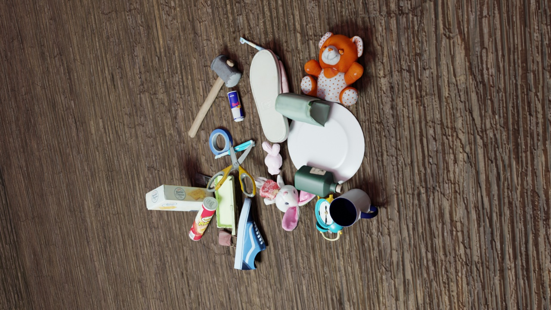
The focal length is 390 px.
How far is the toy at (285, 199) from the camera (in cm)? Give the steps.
Edges: (257, 177), (302, 205)
Physical size across the view: about 16.0 cm
Size in pixels = sqrt((302 - 257)^2 + (205 - 177)^2) = 53 px
Depth = focal length * physical size / size in pixels = 390 * 16.0 / 53 = 117.7 cm
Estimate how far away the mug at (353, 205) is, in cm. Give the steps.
Edges: (332, 219), (370, 199)
Physical size across the view: about 11.3 cm
Size in pixels = sqrt((370 - 332)^2 + (219 - 199)^2) = 43 px
Depth = focal length * physical size / size in pixels = 390 * 11.3 / 43 = 102.5 cm
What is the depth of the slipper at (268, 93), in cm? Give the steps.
Edges: (262, 49), (275, 142)
Physical size across the view: about 27.6 cm
Size in pixels = sqrt((275 - 262)^2 + (142 - 49)^2) = 94 px
Depth = focal length * physical size / size in pixels = 390 * 27.6 / 94 = 114.5 cm
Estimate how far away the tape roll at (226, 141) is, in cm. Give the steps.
Edges: (218, 128), (218, 155)
Physical size across the view: about 9.0 cm
Size in pixels = 155 - 128 = 27 px
Depth = focal length * physical size / size in pixels = 390 * 9.0 / 27 = 130.0 cm
